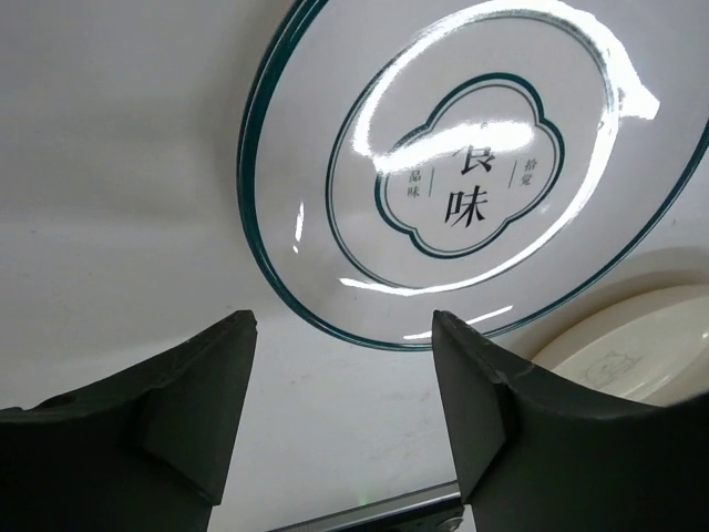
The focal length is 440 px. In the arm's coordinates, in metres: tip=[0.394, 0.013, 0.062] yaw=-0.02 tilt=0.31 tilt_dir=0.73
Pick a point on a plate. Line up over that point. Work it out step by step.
Plate: pixel (463, 157)
Going straight down, the gripper lands at: (320, 250)
Offset right in the image ≈ 0.058 m
Offset up in the image ≈ 0.035 m
Image right, in the arm's axes = (cos(yaw), sin(yaw)) = (cos(-0.02), sin(-0.02)) = (1.000, -0.020)
Image up, in the arm's axes = (-sin(yaw), cos(yaw)) = (0.020, 1.000)
Move = offset right × image right + offset up × image up = 0.058 × (1.000, -0.020) + 0.035 × (0.020, 1.000) = (0.059, 0.034) m
Goal = tip + move = (0.394, 0.013) + (0.059, 0.034) = (0.453, 0.047) m
Distance to move = √(0.059² + 0.034²) = 0.068 m
Lined up before the move (within 0.02 m)? 0.068 ≥ 0.02, so no
